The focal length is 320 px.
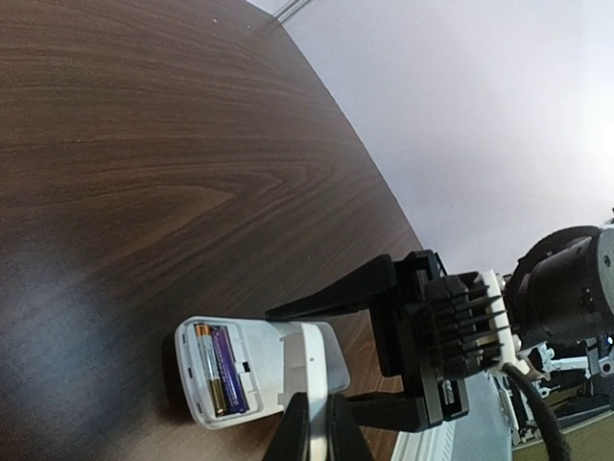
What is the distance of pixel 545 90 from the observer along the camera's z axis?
1.699ft

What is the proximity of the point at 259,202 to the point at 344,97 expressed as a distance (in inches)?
20.96

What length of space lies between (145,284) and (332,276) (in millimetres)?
189

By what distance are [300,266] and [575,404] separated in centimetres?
336.0

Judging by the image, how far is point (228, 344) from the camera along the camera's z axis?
0.153m

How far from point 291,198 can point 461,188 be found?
1.581 ft

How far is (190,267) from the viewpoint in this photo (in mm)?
181

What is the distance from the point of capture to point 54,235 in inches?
4.67

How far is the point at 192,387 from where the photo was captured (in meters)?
0.128

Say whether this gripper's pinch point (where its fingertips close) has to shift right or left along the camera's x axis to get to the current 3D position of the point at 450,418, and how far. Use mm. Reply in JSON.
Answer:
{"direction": "right", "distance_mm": 73}

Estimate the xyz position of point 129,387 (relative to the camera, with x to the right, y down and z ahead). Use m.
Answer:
(-0.084, 0.067, 0.119)

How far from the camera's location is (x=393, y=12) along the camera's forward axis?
60.0cm

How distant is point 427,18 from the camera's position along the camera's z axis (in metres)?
0.576

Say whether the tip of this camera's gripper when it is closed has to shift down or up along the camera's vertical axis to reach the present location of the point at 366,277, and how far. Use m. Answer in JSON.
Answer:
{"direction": "up", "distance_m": 0.032}

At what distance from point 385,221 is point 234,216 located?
33.9cm

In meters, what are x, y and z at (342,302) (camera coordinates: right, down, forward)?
(0.015, 0.034, 0.176)

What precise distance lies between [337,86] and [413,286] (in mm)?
634

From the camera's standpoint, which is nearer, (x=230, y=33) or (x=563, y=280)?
(x=563, y=280)

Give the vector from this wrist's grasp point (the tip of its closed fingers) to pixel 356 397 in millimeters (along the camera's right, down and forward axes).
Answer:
(26, 49, 99)

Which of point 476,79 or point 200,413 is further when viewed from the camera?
point 476,79

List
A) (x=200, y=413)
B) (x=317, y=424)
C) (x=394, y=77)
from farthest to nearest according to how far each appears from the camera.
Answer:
1. (x=394, y=77)
2. (x=200, y=413)
3. (x=317, y=424)

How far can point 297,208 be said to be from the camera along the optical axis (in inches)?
12.39

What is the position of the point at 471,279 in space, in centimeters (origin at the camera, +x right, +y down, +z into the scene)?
(5.2, 1.3, 9.9)

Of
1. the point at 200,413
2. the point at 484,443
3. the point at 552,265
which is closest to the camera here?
the point at 200,413

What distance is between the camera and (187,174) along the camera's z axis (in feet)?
0.695

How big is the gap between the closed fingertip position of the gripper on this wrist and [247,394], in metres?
0.066

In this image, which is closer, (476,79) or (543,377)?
(476,79)
